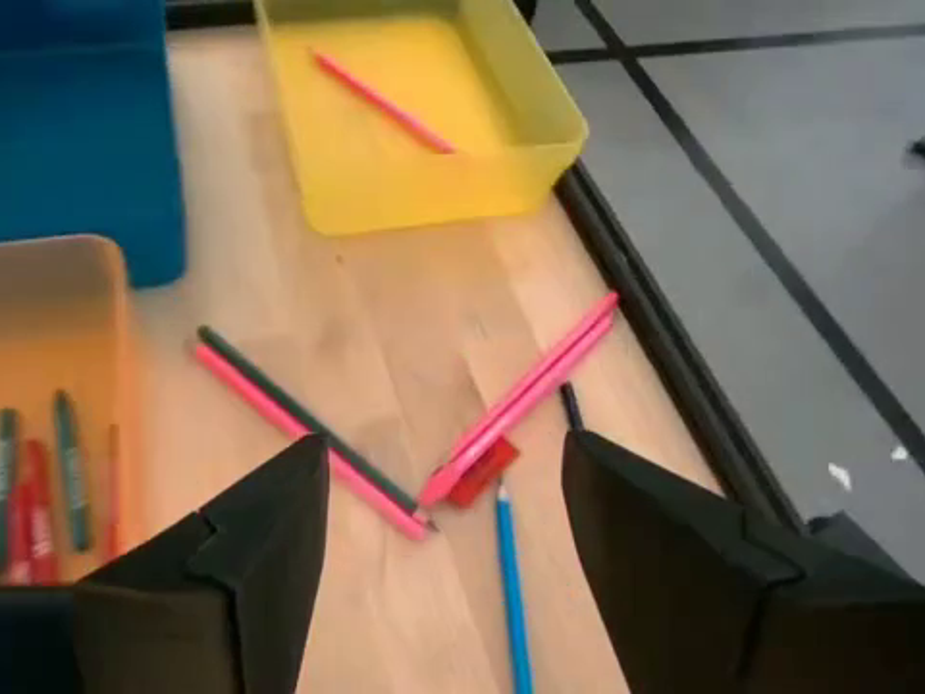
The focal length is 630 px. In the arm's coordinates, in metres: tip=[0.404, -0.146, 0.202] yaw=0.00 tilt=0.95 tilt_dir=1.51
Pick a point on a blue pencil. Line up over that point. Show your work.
Blue pencil: pixel (509, 567)
Going straight down, the gripper lands at: (365, 644)
Error right in the picture: about 0.070 m
Error up in the picture: about 0.036 m
Picture right, in the arm's axes = (cos(yaw), sin(yaw)) = (cos(0.00), sin(0.00)) = (1.000, 0.000)
Picture up, in the arm's axes = (-sin(yaw), cos(yaw)) = (0.000, 1.000)
Move = error right * picture right + error up * picture up = 0.070 * (1.000, 0.000) + 0.036 * (0.000, 1.000) = (0.070, 0.036) m
New position = tip + move = (0.404, -0.146) + (0.070, 0.036) = (0.474, -0.110) m
Length of the move = sqrt(0.070^2 + 0.036^2) = 0.079 m
Lined up to begin with (within 0.02 m)? 0.079 >= 0.02, so no
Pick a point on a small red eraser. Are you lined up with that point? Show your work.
Small red eraser: pixel (476, 465)
Going straight down, the gripper lands at: (365, 644)
Error right in the picture: about 0.057 m
Error up in the picture: about 0.088 m
Picture right, in the arm's axes = (cos(yaw), sin(yaw)) = (cos(0.00), sin(0.00)) = (1.000, 0.000)
Picture up, in the arm's axes = (-sin(yaw), cos(yaw)) = (0.000, 1.000)
Move = error right * picture right + error up * picture up = 0.057 * (1.000, 0.000) + 0.088 * (0.000, 1.000) = (0.057, 0.088) m
New position = tip + move = (0.404, -0.146) + (0.057, 0.088) = (0.461, -0.058) m
Length of the move = sqrt(0.057^2 + 0.088^2) = 0.105 m
Lined up (within 0.02 m)? 0.105 >= 0.02, so no
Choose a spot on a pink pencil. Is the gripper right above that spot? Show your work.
Pink pencil: pixel (382, 101)
Going straight down, the gripper lands at: (365, 644)
Error right in the picture: about 0.004 m
Error up in the picture: about 0.384 m
Picture right, in the arm's axes = (cos(yaw), sin(yaw)) = (cos(0.00), sin(0.00)) = (1.000, 0.000)
Picture up, in the arm's axes = (-sin(yaw), cos(yaw)) = (0.000, 1.000)
Move = error right * picture right + error up * picture up = 0.004 * (1.000, 0.000) + 0.384 * (0.000, 1.000) = (0.004, 0.384) m
New position = tip + move = (0.404, -0.146) + (0.004, 0.384) = (0.408, 0.238) m
Length of the move = sqrt(0.004^2 + 0.384^2) = 0.384 m
Lined up (within 0.02 m)? 0.384 >= 0.02, so no
